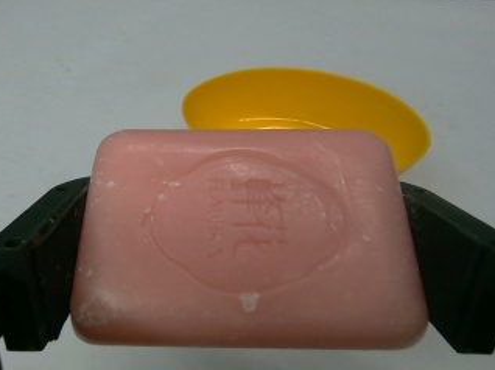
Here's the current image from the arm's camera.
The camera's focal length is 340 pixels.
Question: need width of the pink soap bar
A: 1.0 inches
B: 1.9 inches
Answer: B

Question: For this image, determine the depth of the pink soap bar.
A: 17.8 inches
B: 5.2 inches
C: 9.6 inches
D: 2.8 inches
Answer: D

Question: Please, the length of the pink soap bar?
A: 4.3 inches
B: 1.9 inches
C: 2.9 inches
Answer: C

